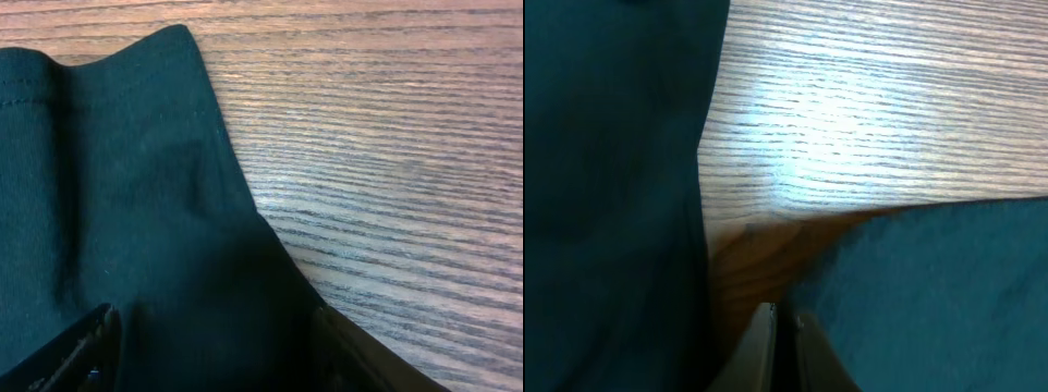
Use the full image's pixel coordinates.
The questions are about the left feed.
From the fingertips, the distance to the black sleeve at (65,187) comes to 6.4cm.
